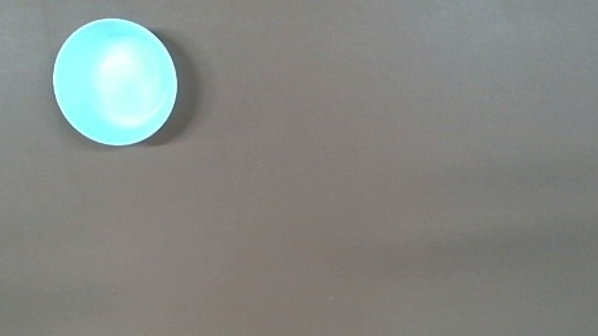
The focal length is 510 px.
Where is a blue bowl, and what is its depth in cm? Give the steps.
Location: (117, 82)
Endpoints: (115, 19), (115, 146)
Apparent span = 146 - 19 = 127 px
Real span ~ 12.3 cm
Distance = focal length * real span / apparent span = 510 * 12.3 / 127 = 49.4 cm
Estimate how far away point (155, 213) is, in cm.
56.5
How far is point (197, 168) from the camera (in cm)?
55.4
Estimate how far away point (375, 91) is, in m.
0.53
